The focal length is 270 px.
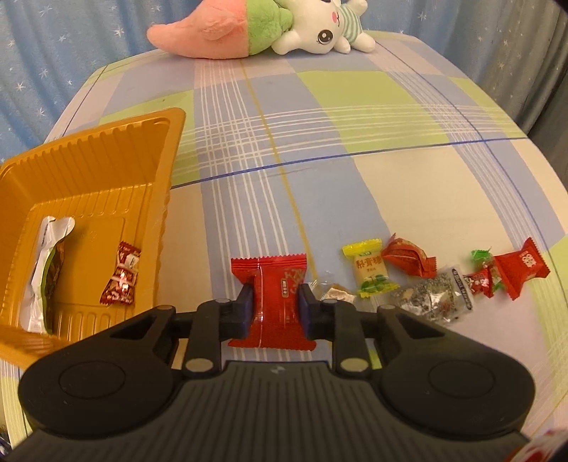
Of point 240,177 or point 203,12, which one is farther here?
point 203,12

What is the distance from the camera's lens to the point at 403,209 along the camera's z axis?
0.220 meters

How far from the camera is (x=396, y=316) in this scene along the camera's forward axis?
0.086 metres

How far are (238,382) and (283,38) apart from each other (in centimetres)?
43.4

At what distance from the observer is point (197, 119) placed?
28.7 cm

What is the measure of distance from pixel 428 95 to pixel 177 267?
408mm

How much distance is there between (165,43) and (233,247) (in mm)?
396

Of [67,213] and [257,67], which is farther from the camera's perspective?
[257,67]

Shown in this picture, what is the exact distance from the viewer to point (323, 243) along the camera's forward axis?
0.206 meters

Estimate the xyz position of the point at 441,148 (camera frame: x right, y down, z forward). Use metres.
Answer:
(0.196, -0.092, 0.263)

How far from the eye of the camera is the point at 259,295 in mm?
146

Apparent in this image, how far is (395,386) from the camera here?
49mm

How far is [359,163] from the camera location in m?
0.248

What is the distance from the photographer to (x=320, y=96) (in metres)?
0.307

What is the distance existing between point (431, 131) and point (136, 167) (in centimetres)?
33.7

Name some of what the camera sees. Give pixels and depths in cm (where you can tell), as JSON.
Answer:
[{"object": "white-and-green packet", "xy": [46, 269]}, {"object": "orange tray", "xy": [106, 156], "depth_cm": 20.8}, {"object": "clear speckled packet", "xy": [432, 296]}, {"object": "red wrapped candy", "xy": [408, 257], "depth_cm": 17.9}, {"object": "yellow candy", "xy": [369, 272], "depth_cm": 18.1}, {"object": "red-brown candy", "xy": [120, 273], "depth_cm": 17.5}]

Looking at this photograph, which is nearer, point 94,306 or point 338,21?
point 94,306

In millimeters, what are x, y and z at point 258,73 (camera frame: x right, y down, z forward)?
(-28, -222, 342)
